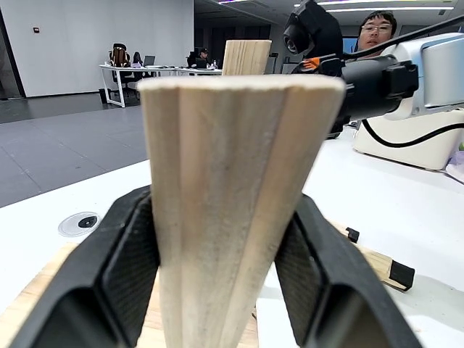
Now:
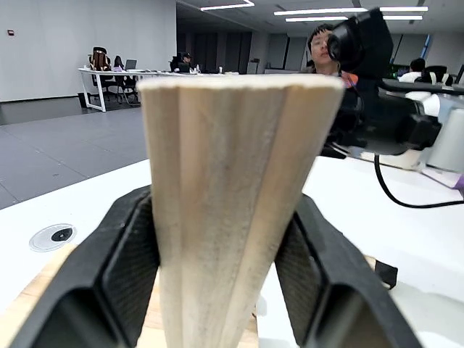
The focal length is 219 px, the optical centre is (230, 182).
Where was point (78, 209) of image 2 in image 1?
[102, 199]
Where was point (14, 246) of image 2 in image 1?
[42, 232]
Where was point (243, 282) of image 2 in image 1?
on the gripper
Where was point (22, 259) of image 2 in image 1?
[51, 244]
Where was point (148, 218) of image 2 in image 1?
on the gripper
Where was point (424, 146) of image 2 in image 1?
moved
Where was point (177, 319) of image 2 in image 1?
on the gripper
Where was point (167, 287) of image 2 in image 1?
on the gripper
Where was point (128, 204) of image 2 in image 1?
on the gripper
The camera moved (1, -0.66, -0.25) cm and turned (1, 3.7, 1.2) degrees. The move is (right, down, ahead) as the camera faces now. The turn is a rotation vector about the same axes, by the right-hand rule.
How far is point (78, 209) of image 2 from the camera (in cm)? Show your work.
Match in image 1: (102, 199)
Lens distortion: small
Corrected for the turn = (102, 199) rotated by (-1, -3.7, -1.2) degrees = (82, 207)
Shift in x = 82 − 78 = 4 px, too small to triangulate
Estimated depth ≈ 39.0 cm
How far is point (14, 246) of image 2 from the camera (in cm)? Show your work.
Match in image 1: (42, 232)
Lens distortion: small
Corrected for the turn = (42, 232) rotated by (-1, -3.7, -1.2) degrees = (16, 244)
Shift in x = 16 − 14 = 2 px, too small to triangulate
Estimated depth ≈ 30.3 cm
